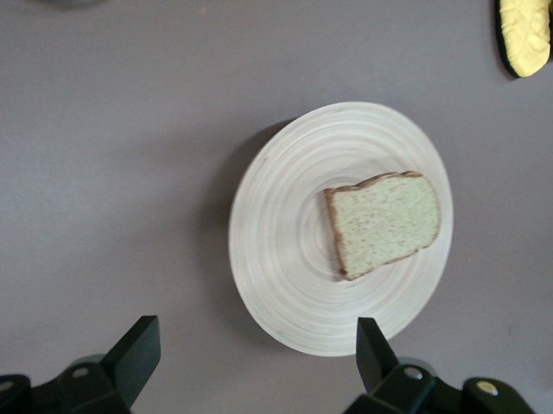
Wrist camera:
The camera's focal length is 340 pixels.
In the wrist camera frame, the gripper points at the plate near (276, 233) by going up.
For the fingers to line up with the toast near (384, 222), the hand should shift 14.1cm right.
Counting only the direction the gripper points, the plate near (276, 233) is ahead of the jaw tips by 21.9cm.
The gripper's remaining advance to be level with the toast near (384, 222) is 25.5cm.
